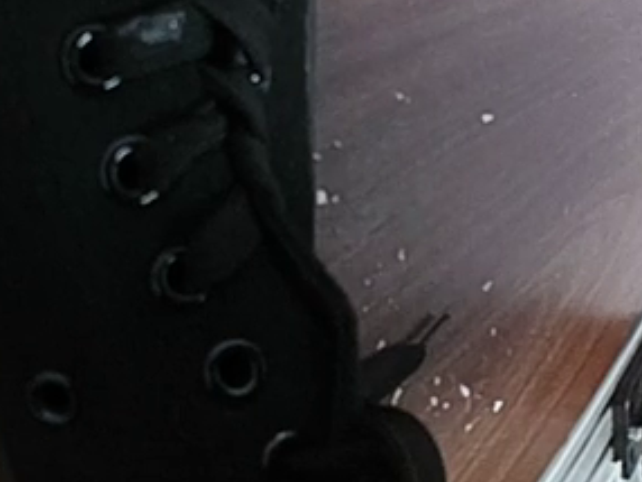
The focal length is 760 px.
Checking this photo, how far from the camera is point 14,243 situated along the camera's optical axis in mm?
96

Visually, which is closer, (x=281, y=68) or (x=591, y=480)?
(x=281, y=68)

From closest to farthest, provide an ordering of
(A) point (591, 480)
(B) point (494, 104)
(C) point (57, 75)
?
(C) point (57, 75), (B) point (494, 104), (A) point (591, 480)

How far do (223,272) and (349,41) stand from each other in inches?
4.84

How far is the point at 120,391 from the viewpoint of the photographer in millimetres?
102

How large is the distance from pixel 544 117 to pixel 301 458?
25.3cm

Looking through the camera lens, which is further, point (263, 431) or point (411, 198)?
point (411, 198)

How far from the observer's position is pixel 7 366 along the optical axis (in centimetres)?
9.7

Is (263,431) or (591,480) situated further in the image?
(591,480)

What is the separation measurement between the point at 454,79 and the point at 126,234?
0.600 ft

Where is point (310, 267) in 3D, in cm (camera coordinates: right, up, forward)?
(-0.2, -0.4, 11.3)

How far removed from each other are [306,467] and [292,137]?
0.204 ft

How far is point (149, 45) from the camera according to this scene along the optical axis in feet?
0.33

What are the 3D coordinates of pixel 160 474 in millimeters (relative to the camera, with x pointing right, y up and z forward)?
(-23, -34, 104)

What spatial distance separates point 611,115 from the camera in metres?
0.41

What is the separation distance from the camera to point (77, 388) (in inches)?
3.93

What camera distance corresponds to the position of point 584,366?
1.275 ft

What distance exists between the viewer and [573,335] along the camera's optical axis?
0.37 m

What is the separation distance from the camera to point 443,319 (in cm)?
26.1

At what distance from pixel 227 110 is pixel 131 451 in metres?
0.05

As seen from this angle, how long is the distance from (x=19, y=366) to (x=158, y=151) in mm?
36

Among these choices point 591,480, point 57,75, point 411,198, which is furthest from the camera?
point 591,480

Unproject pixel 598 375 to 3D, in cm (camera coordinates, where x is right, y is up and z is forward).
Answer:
(15.7, -7.9, 40.9)
